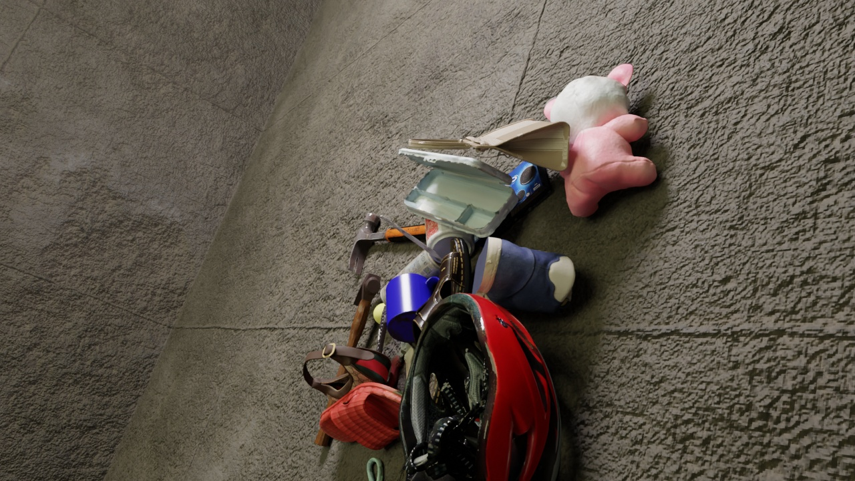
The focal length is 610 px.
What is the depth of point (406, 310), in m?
0.965
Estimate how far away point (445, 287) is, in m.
0.861
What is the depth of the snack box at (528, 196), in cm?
96.4
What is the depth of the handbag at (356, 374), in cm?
101.0
